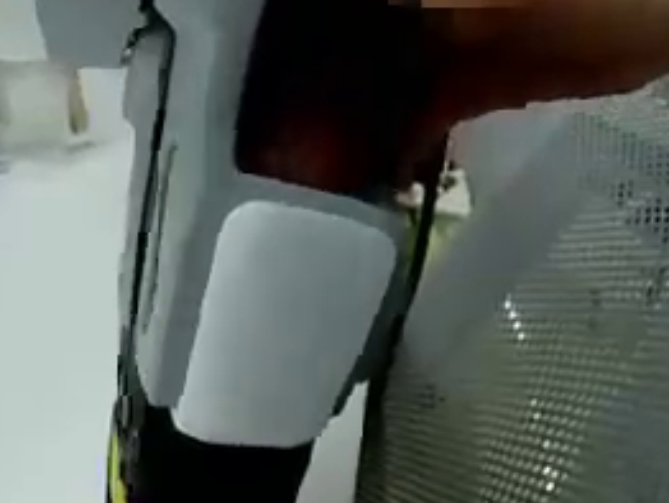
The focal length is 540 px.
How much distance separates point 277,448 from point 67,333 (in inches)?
7.55

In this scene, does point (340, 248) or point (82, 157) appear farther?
point (82, 157)

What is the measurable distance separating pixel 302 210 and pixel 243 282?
0.010m

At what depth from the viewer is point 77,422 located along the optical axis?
0.574ft

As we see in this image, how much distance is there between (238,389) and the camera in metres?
0.063

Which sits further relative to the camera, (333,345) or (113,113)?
(113,113)

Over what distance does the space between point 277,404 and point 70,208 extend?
1.177ft

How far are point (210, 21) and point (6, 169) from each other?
1.636 ft

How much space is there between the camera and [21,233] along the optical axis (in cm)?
32.3

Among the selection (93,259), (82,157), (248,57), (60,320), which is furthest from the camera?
(82,157)

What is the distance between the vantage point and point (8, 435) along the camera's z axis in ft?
0.533

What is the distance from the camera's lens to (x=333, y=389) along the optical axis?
66 millimetres

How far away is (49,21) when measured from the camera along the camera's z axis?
7.8cm

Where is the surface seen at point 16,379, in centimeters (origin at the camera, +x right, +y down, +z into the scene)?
(-13.1, 4.8, 19.2)

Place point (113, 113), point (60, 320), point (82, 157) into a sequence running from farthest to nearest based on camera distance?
1. point (113, 113)
2. point (82, 157)
3. point (60, 320)

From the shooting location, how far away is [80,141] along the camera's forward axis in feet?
1.781

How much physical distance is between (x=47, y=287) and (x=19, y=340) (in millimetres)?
52

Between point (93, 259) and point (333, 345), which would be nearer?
point (333, 345)

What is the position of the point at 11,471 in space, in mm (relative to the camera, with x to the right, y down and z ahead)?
(-109, 70, 148)

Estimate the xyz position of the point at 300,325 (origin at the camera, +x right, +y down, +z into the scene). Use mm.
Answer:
(-4, 9, 62)

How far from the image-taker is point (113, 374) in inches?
8.01

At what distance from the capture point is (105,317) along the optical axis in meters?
0.242
